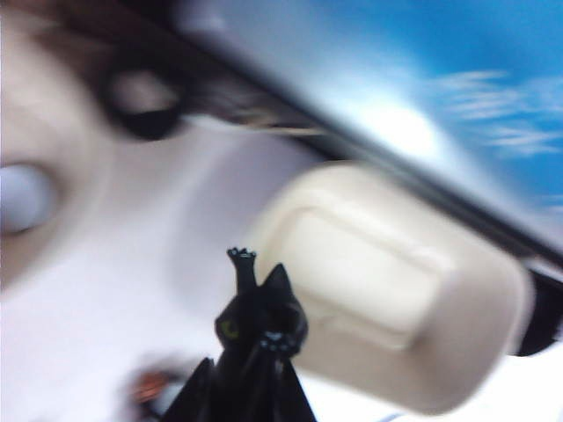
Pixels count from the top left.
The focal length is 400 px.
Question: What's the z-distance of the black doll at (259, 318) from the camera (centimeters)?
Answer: 9

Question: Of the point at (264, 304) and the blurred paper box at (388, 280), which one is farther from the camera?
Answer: blurred paper box at (388, 280)

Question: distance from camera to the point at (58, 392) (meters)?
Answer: 0.23

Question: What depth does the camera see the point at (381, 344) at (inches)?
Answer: 11

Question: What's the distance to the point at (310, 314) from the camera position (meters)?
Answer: 0.26

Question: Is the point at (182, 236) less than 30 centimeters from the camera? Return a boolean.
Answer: True

